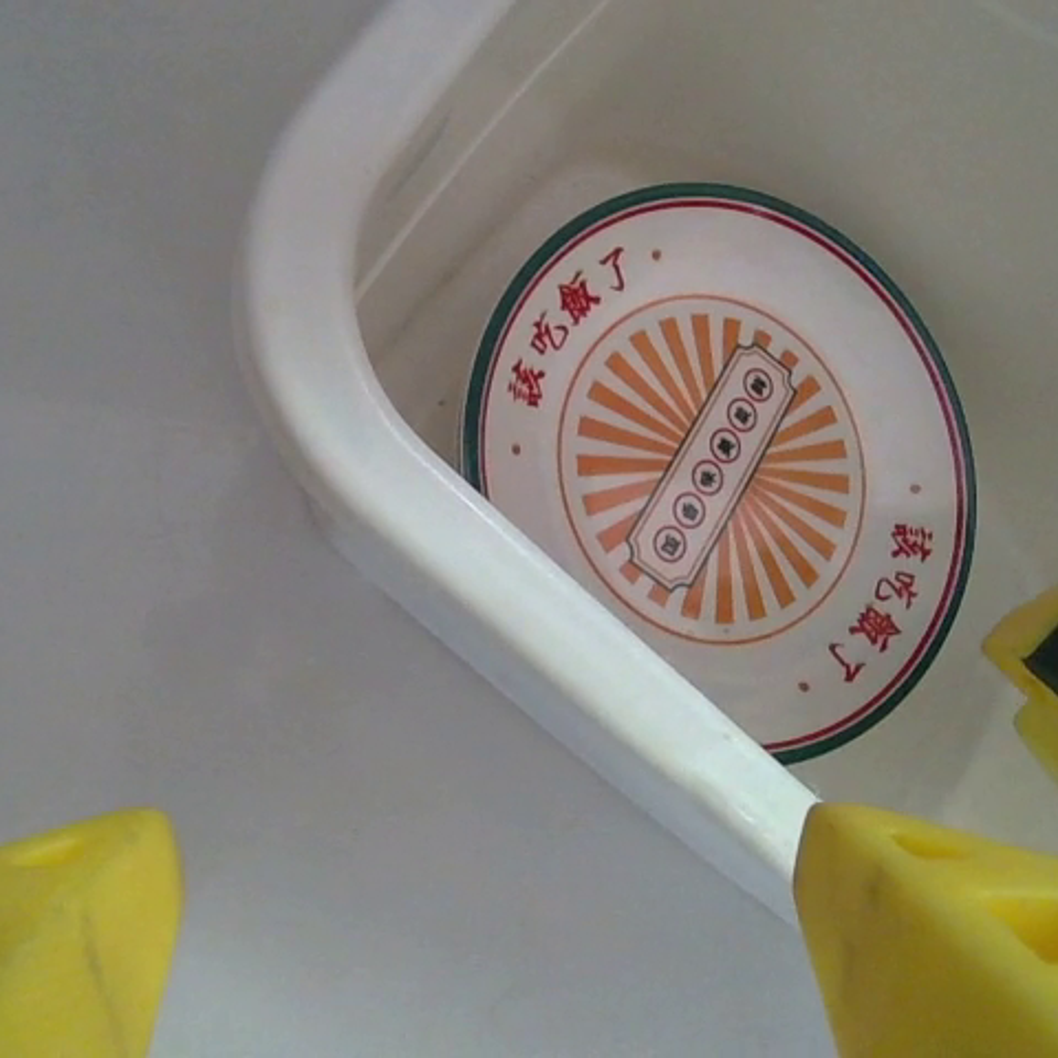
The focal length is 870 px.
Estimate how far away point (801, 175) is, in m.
0.270
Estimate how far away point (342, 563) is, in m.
0.284
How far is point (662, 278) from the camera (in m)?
0.276
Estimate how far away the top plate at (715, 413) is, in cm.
28.0
